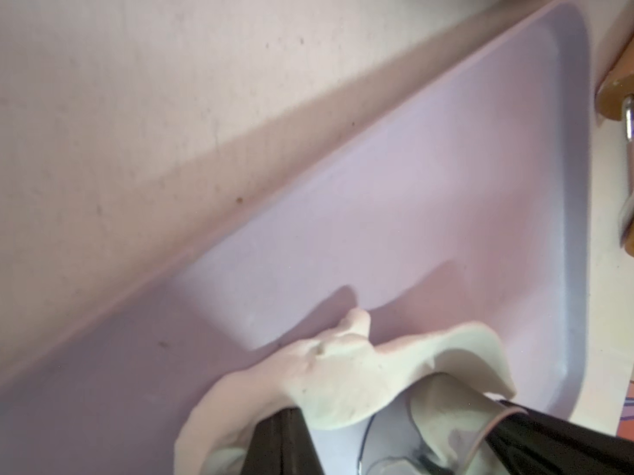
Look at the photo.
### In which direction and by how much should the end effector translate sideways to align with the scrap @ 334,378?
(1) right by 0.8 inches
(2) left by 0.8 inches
(1)

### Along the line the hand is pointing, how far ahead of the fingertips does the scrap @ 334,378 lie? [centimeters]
0.9 centimeters

